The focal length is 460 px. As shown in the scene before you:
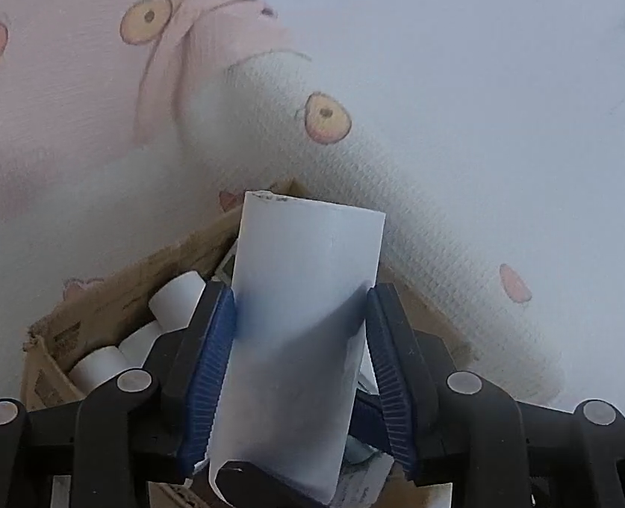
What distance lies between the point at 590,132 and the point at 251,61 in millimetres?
395

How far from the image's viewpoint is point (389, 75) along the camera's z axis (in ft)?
1.658

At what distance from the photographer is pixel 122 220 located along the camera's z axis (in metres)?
0.505

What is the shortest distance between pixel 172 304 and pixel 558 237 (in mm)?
428

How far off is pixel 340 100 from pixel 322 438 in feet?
1.332

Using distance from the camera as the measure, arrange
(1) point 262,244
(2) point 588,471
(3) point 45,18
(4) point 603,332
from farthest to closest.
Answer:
(4) point 603,332, (3) point 45,18, (1) point 262,244, (2) point 588,471

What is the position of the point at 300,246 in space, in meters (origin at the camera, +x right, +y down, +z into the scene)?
(-0.003, -0.002, 0.118)

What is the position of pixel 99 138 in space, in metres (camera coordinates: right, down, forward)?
(-0.259, -0.132, 0.500)

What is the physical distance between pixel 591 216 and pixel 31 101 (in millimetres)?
641

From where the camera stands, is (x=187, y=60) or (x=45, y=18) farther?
(x=187, y=60)

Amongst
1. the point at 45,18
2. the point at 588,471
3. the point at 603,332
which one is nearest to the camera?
the point at 588,471

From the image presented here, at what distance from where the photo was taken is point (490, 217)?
19.04 inches

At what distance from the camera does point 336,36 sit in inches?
20.23

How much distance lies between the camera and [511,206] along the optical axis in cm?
49.2

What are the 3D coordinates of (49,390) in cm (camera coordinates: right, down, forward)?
(-13.9, 7.9, 21.0)

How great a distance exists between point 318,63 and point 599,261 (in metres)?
0.407

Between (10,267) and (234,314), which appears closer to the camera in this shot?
(234,314)

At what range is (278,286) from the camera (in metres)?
0.120

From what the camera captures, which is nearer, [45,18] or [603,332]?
[45,18]

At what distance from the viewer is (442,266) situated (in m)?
0.444

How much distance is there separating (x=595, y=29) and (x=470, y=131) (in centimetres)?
19.7

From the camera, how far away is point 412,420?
0.076 m

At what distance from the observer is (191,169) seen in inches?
21.47
